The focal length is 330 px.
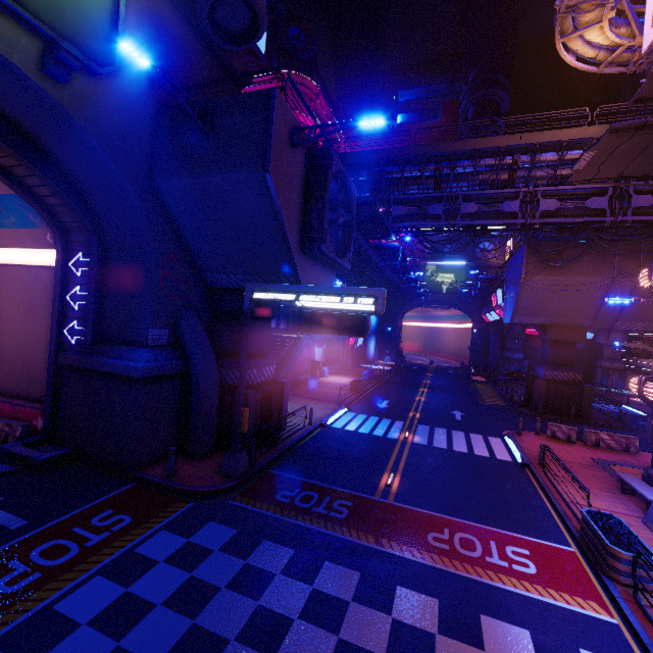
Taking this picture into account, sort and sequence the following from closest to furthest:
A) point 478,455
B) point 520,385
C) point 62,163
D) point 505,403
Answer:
point 62,163 < point 478,455 < point 505,403 < point 520,385

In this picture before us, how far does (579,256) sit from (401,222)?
40.0ft

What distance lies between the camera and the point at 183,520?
31.6 feet

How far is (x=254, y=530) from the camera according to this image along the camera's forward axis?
9484 millimetres

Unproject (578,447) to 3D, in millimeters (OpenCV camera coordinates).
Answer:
(14552, 6995, 18891)

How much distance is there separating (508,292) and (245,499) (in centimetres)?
2903

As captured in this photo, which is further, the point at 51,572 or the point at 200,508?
the point at 200,508

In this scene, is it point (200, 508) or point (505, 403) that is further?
point (505, 403)

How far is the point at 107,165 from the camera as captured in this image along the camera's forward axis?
35.7 ft

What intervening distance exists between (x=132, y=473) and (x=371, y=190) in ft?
80.4

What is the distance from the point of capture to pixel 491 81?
53.4 m

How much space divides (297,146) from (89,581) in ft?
44.4

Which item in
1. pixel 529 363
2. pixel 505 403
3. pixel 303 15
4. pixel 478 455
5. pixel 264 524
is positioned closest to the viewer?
pixel 264 524

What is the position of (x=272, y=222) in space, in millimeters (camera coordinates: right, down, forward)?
(-1930, -3732, 11766)

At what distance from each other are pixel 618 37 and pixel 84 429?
34.1 meters

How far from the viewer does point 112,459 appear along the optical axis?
12328 millimetres

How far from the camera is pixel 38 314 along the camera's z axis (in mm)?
15273

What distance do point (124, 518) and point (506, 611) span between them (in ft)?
33.5

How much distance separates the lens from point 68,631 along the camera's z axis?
20.1 feet

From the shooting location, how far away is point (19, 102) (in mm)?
9383

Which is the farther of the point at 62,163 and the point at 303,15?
the point at 303,15

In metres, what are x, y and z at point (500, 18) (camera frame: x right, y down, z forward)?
(29.57, -52.29, 55.50)

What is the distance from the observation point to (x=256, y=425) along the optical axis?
15203 millimetres
